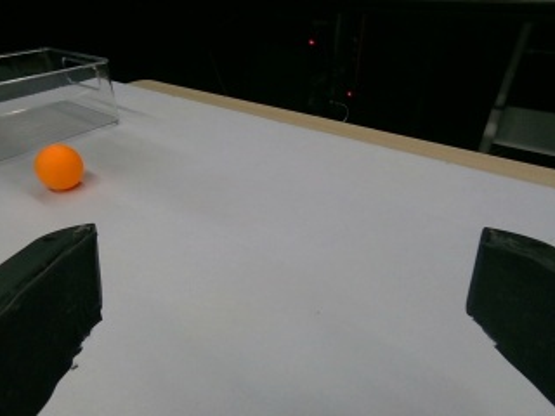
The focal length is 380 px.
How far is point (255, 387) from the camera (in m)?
0.181
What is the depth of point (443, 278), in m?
0.240
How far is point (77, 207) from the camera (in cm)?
32.1
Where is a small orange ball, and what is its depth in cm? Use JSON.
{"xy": [58, 160], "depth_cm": 32.4}
